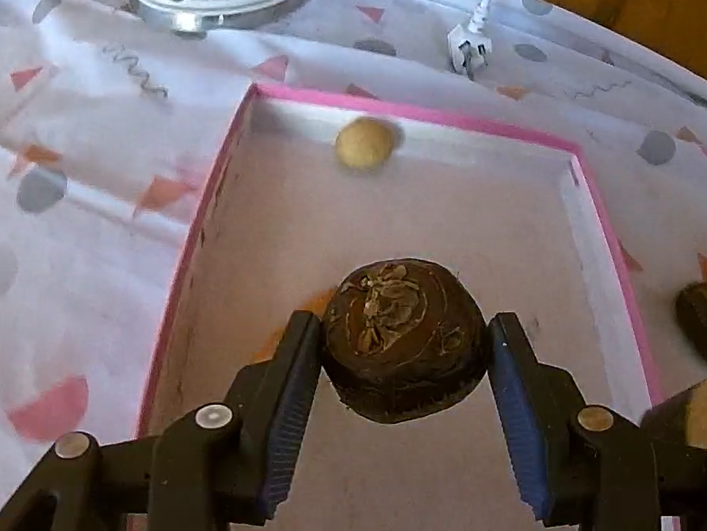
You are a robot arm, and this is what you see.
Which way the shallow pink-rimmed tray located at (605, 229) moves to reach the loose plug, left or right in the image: left.
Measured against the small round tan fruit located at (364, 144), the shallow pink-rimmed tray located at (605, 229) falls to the right in the image.
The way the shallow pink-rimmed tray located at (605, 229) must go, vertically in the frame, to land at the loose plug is up.
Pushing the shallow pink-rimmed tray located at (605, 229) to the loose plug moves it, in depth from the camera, farther
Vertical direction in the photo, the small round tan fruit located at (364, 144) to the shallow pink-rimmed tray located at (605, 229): down.
